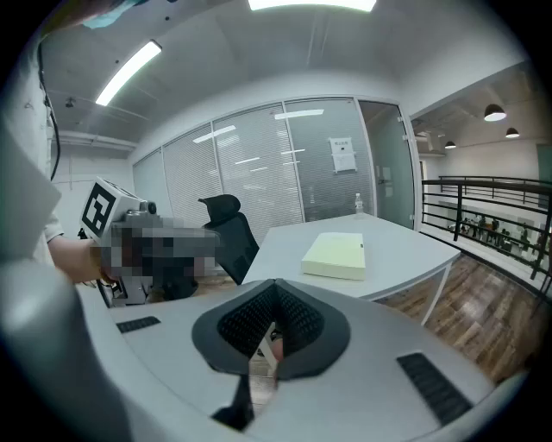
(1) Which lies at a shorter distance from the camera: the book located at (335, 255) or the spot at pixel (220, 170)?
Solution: The book located at (335, 255).
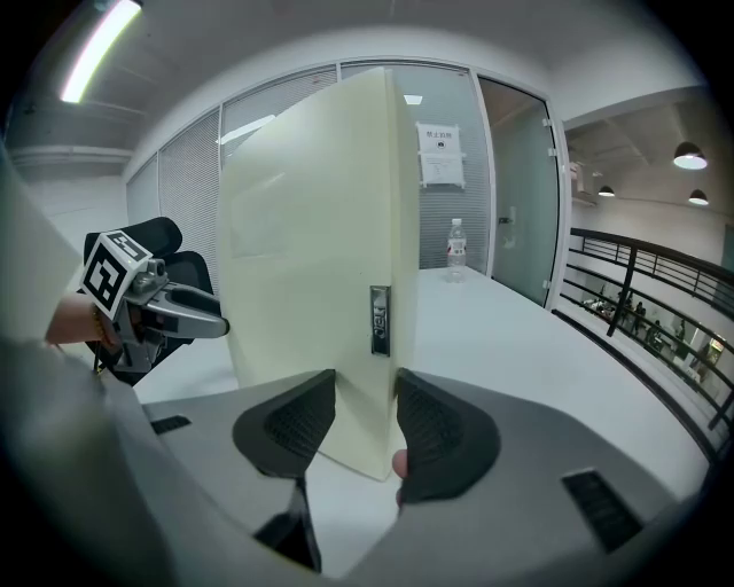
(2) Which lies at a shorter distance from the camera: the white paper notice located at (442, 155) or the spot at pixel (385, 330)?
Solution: The spot at pixel (385, 330).
